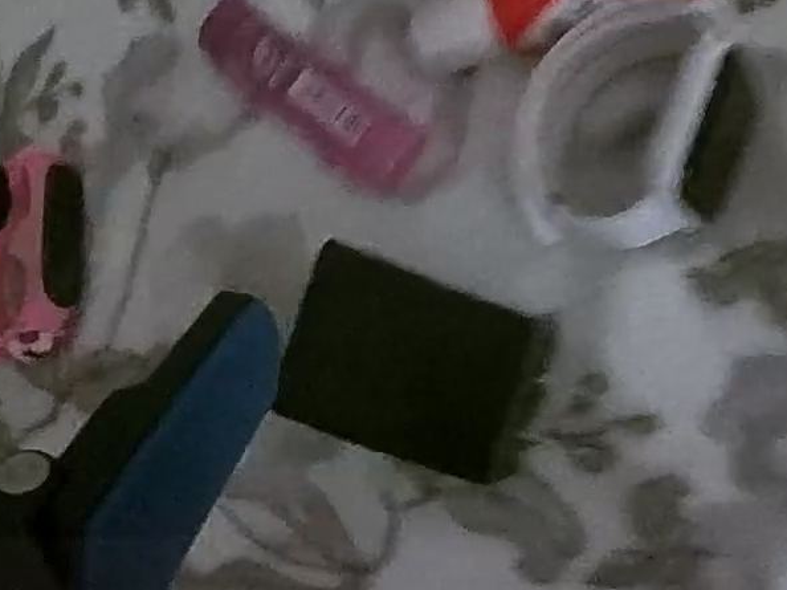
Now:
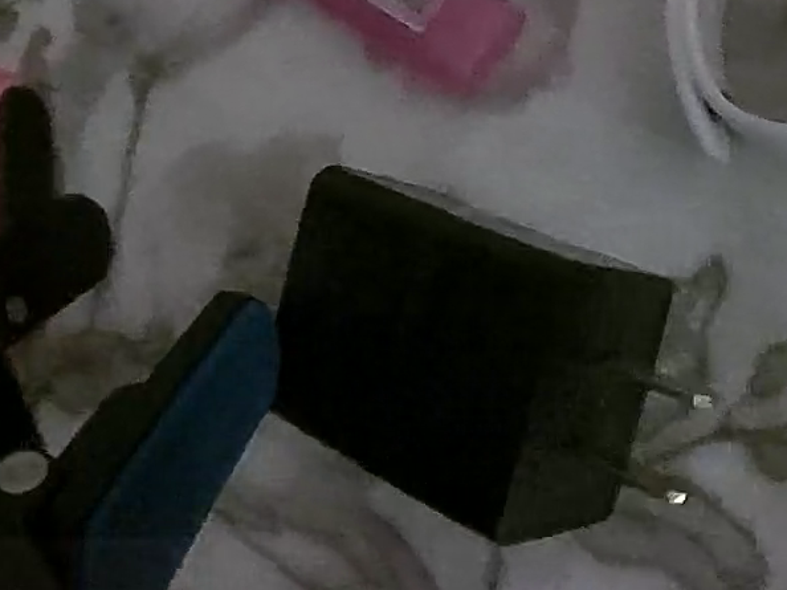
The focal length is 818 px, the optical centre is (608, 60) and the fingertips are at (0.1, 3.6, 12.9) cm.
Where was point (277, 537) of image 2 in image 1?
[240, 504]
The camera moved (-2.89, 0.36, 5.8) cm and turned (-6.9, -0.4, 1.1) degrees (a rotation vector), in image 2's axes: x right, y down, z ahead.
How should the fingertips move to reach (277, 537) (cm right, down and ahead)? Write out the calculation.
Match in image 1: (240, 504)
Lens distortion: too large to triangulate
Depth by eye ~ 12.6 cm
Right of the camera ~ -6.3 cm
Down from the camera ~ 9.0 cm
From the fingertips = (right, down, depth) - fingertips = (-6.3, 9.0, 12.6) - (0.1, 3.6, 12.9) = (-6.4, 5.4, -0.3) cm
Between the fingers? no
